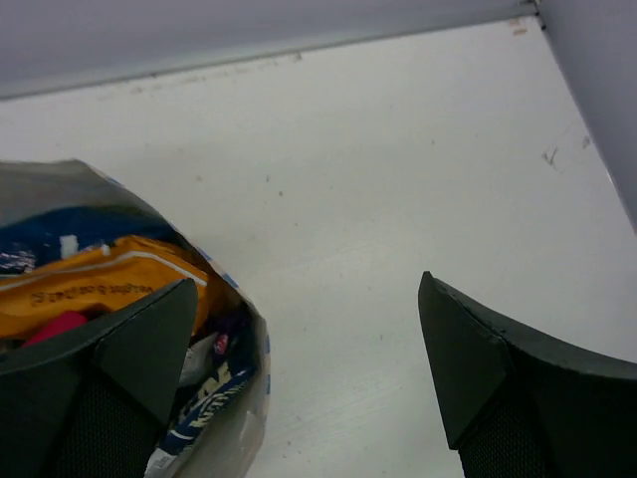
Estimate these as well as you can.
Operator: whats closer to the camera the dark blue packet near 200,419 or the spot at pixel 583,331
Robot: the dark blue packet near 200,419
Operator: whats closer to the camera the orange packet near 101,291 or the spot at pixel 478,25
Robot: the orange packet near 101,291
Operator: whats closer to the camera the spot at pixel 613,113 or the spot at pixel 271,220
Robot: the spot at pixel 271,220
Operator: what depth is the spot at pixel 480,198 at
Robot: roughly 0.577 meters
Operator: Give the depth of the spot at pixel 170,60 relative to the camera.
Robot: roughly 0.538 meters
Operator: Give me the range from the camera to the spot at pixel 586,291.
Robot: roughly 0.578 meters
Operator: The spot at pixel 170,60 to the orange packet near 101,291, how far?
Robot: roughly 0.409 meters
